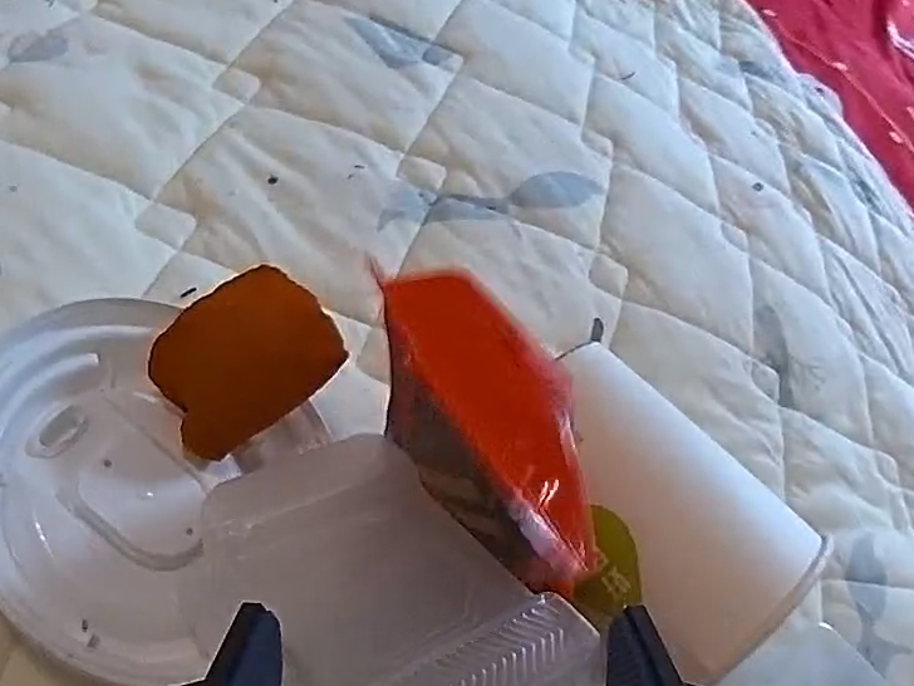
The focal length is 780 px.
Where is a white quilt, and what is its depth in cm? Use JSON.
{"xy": [187, 32], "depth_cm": 25.4}
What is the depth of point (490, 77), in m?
0.313
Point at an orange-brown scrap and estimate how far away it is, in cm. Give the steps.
Location: (245, 358)
Edges: (172, 407), (319, 302)
Apparent span = sqrt((319 - 172)^2 + (407 - 302)^2) = 181 px
Physical span ≈ 4.3 cm
Distance from the camera = focal length * physical span / apparent span = 780 * 4.3 / 181 = 18.5 cm
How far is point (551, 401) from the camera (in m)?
0.122
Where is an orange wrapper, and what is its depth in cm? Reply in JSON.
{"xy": [483, 420], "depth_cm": 11.5}
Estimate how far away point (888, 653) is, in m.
0.225
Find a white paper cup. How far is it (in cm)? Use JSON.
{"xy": [691, 522], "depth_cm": 16.9}
